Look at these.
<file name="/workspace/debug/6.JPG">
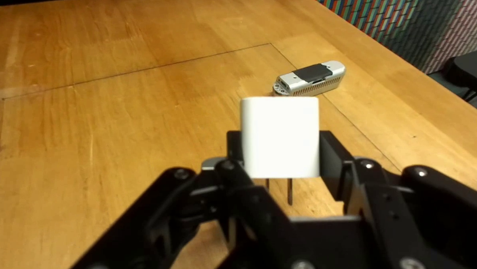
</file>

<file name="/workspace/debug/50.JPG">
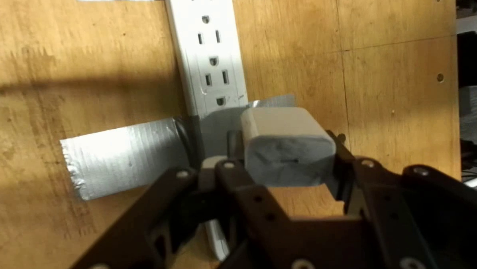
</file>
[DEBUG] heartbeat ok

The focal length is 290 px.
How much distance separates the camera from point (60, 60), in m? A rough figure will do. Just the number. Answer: 0.20
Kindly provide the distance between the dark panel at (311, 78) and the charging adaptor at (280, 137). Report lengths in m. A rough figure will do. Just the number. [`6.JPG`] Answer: 0.17
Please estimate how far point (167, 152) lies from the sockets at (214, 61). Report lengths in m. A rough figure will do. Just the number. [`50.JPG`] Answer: 0.08
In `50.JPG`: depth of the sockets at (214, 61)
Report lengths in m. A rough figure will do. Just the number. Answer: 0.21
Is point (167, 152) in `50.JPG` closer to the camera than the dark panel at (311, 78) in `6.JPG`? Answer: Yes
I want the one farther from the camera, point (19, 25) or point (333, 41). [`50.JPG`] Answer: point (333, 41)
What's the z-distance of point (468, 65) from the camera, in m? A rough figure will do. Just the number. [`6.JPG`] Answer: 0.36
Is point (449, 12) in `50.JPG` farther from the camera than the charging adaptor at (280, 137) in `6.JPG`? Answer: Yes
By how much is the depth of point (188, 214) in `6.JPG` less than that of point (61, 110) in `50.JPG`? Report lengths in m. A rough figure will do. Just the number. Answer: 0.09
